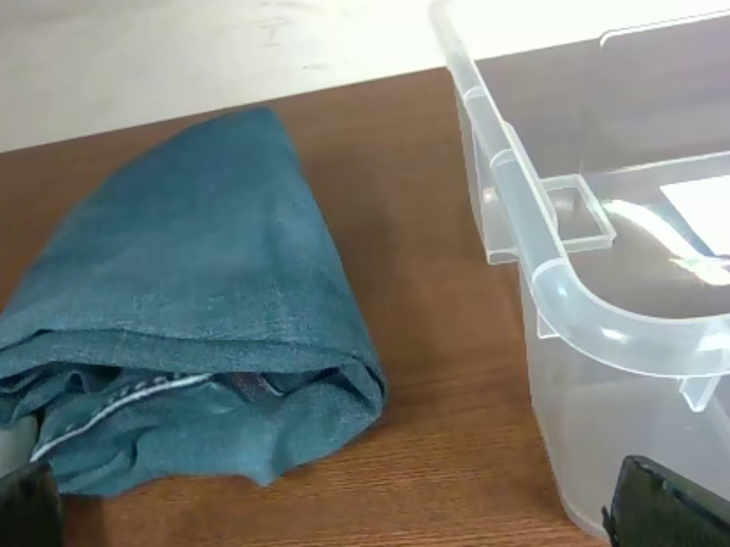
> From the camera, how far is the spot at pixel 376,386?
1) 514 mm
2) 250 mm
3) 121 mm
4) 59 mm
2
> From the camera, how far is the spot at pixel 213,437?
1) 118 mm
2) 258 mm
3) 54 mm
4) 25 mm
2
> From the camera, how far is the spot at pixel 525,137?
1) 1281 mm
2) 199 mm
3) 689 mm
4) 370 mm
4
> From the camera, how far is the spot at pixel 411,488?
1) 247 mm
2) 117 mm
1
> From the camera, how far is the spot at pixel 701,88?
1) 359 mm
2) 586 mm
1
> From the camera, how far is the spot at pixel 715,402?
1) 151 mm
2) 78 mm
1
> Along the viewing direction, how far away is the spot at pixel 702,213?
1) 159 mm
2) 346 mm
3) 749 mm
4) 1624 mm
2
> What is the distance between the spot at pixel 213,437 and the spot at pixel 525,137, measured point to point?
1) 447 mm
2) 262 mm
2
